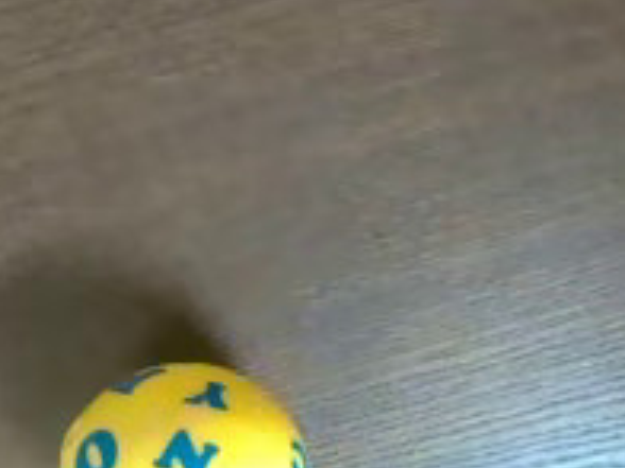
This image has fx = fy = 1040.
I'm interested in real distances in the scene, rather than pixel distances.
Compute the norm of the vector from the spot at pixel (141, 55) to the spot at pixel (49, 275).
6.9 centimetres.

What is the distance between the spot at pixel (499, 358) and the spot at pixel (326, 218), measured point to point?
6.8 centimetres.

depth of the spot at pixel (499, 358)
31.8 centimetres.

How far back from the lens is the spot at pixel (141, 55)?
29.1 centimetres.

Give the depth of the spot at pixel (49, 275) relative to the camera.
29.5 centimetres.

